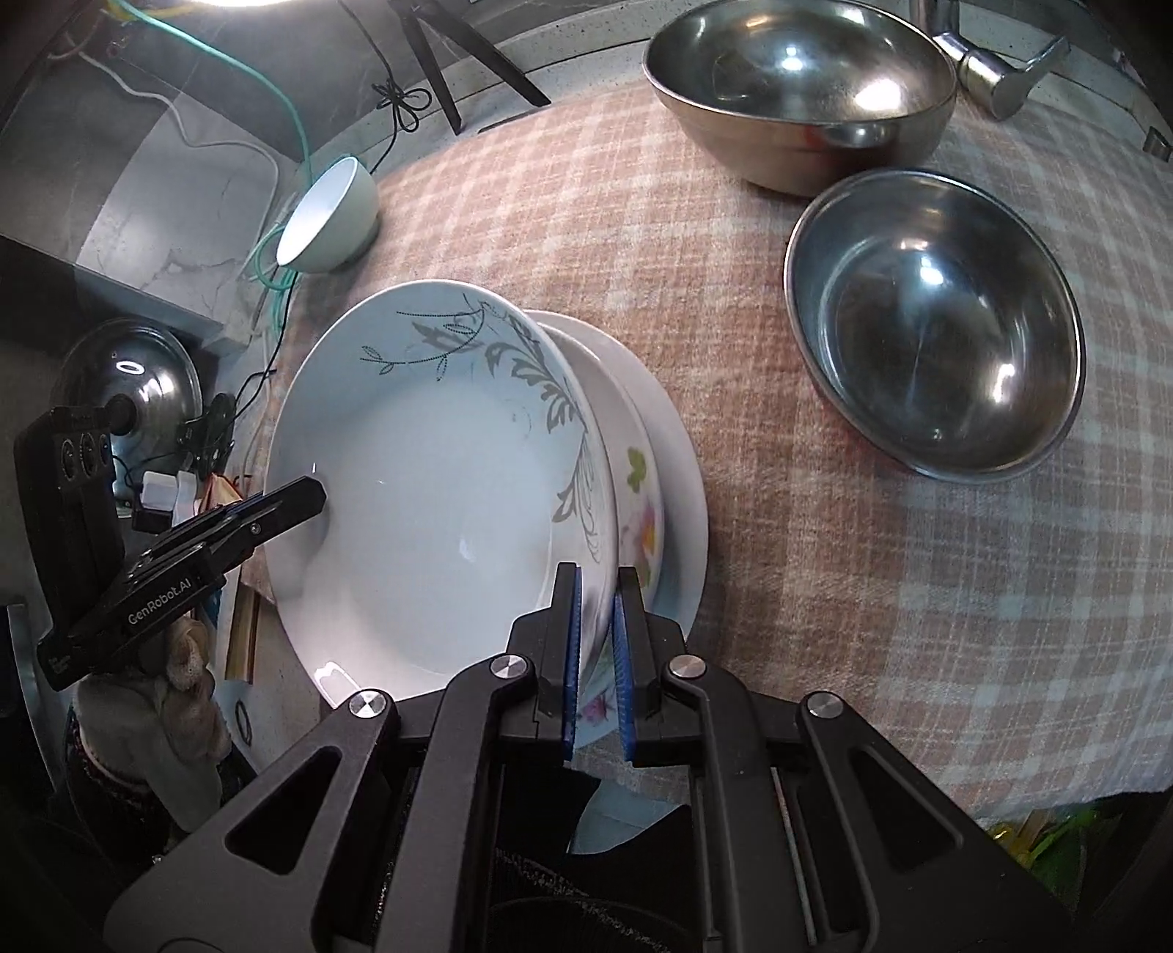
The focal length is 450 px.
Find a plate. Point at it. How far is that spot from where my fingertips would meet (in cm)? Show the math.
Where the fingertips would meet: at (592, 587), depth ≈ 12.9 cm
Plate: at (624, 438), depth ≈ 14.3 cm
Ahead = object depth - fingertip depth = 14.3 - 12.9 = 1.4 cm
Right of the fingertips ≈ 1.0 cm
Down from the fingertips ≈ -4.4 cm
Straight-line distance = sqrt(ahead^2 + right^2 + down^2) = sqrt(1.4^2 + 1.0^2 + (-4.4)^2) = 4.7 cm
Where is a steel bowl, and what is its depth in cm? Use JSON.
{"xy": [935, 319], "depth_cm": 12.7}
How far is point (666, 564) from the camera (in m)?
0.145
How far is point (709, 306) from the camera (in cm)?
18.8
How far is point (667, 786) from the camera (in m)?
0.159
